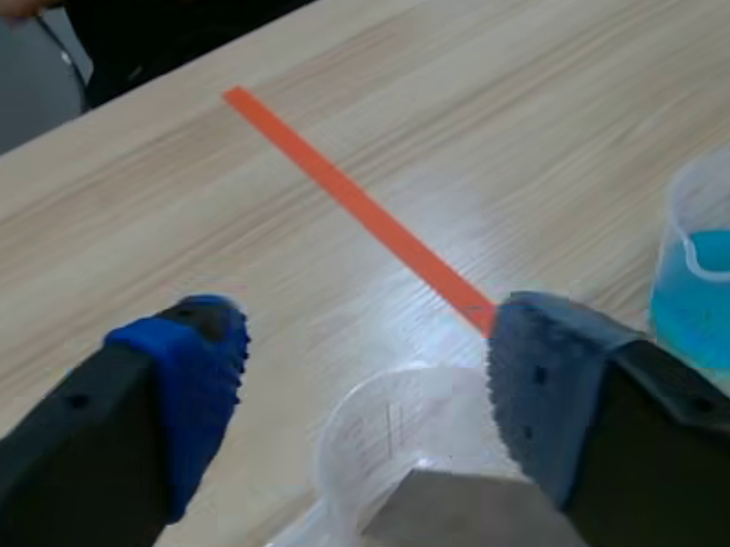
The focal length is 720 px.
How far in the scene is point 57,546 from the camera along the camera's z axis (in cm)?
8.2

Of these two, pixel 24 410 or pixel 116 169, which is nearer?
pixel 24 410

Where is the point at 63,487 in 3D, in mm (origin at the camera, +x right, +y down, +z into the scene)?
(-36, 26, 82)

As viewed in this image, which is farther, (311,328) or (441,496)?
(311,328)

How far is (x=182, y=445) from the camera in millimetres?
117

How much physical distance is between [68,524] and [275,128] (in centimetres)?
50.1

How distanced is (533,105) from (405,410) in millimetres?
316

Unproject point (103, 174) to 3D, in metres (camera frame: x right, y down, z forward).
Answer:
(-0.202, -0.076, 0.544)

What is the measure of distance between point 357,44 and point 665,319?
0.36m

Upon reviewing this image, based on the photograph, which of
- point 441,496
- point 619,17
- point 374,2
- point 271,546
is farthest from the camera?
point 374,2

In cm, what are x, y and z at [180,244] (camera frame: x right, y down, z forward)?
(-12.8, -2.0, 49.0)

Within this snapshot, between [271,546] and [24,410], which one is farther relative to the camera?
[24,410]

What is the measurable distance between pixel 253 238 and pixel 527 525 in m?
0.28

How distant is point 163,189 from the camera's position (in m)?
0.53

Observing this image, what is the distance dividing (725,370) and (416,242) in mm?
193

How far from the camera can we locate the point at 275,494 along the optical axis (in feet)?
1.21

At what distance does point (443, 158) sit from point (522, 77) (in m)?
0.11

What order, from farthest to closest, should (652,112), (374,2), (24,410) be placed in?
(374,2) → (652,112) → (24,410)

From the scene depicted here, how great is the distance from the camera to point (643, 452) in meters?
0.10

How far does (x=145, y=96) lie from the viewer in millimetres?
606

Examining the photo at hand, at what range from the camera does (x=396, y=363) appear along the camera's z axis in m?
0.42

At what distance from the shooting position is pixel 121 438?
0.10 metres

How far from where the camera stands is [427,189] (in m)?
0.51
